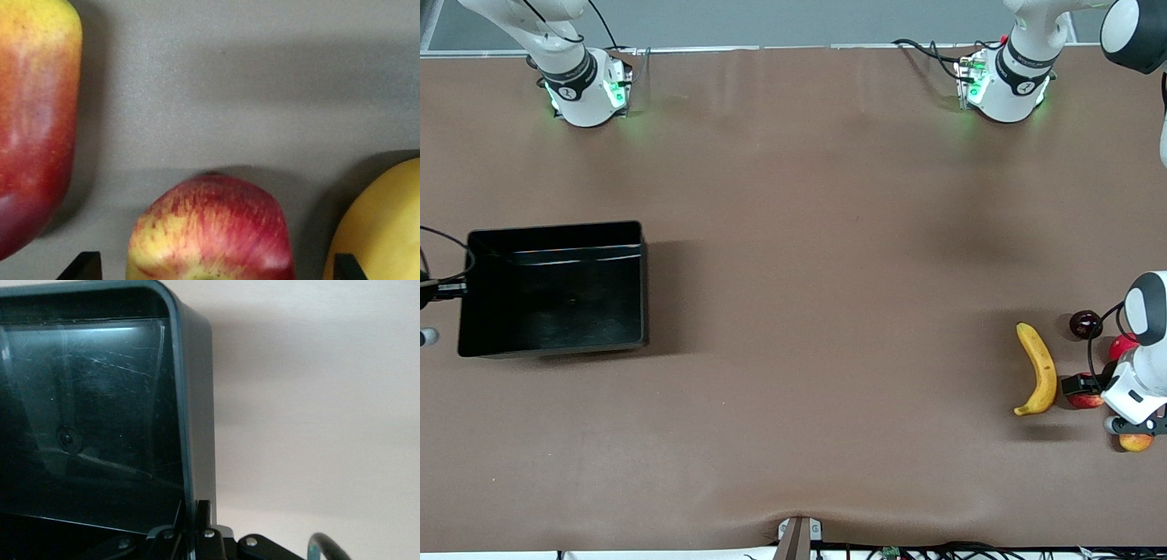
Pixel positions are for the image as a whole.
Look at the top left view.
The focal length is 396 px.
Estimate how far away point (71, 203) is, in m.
0.197
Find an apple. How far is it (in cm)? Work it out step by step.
Location: (214, 275)
Edge pixels: (126, 269), (293, 269)
Size in pixels = 293 - 126 = 167 px
True size ≈ 5.8 cm
Depth = focal length * true size / size in pixels = 396 * 5.8 / 167 = 13.8 cm
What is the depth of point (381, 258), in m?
0.159
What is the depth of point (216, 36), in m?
0.185
